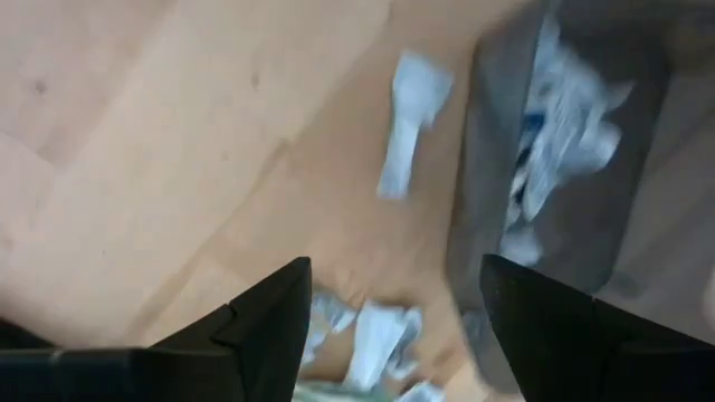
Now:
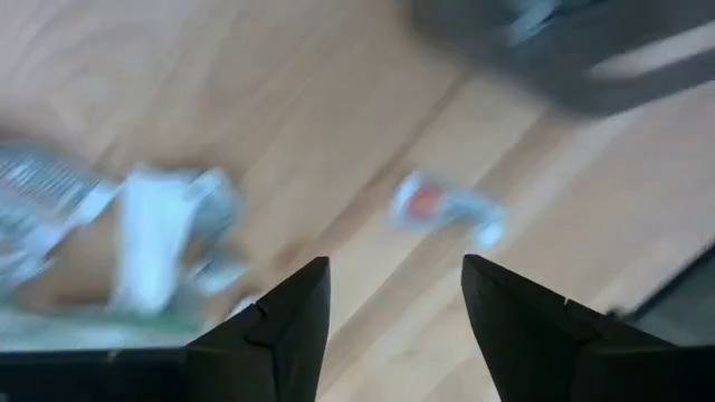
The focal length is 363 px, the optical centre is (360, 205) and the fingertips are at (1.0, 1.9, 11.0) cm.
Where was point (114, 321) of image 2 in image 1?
[343, 393]
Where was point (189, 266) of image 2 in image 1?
[389, 362]
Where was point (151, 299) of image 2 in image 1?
[366, 381]
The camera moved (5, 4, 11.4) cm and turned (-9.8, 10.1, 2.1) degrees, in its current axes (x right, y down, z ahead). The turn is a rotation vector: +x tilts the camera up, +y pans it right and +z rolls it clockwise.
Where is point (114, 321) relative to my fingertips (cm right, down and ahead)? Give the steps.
Match in image 1: (343, 393)
Lens distortion: small
Without the rotation = (343, 393) rotated by (9.8, -10.1, -2.1) degrees = (287, 325)
Disparity in x = 287 - 114 = 173 px
Pixels from centre = 287 - 360 = -73 px
Depth = (focal length × move right - pixels from centre × move ahead) / disparity = (363 × 5 - (-73) × 11.4) / 173 = (1815 - (-832.2)) / 173 = 2647.2 / 173 = 15.3 cm
Right of the camera ≈ -10.5 cm
Down from the camera ≈ 5.0 cm
Offset = (right, down, depth) - fingertips = (-10.5, 5.0, 15.3) - (1.0, 1.9, 11.0) = (-11.5, 3.1, 4.3) cm
If I closed now, would that point be between the fingertips? no
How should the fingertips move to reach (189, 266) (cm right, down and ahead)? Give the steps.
Match in image 1: (389, 362)
Lens distortion: small
Without the rotation = (389, 362) rotated by (9.8, -10.1, -2.1) degrees = (329, 293)
Disparity in x = 329 - 189 = 140 px
Pixels from centre = 329 - 360 = -31 px
Depth = (focal length × move right - pixels from centre × move ahead) / disparity = (363 × 5 - (-31) × 11.4) / 140 = (1815 - (-353.4)) / 140 = 2168.4 / 140 = 15.5 cm
Right of the camera = (x - centre x) × depth / focal length = (189 - 360) × 15.5 / 363 = -7.3 cm
Down from the camera = (y - centre y) × depth / focal length = (266 - 205) × 15.5 / 363 = 2.6 cm
Offset = (right, down, depth) - fingertips = (-7.3, 2.6, 15.5) - (1.0, 1.9, 11.0) = (-8.3, 0.7, 4.5) cm
If I closed now, would that point be between the fingertips? no
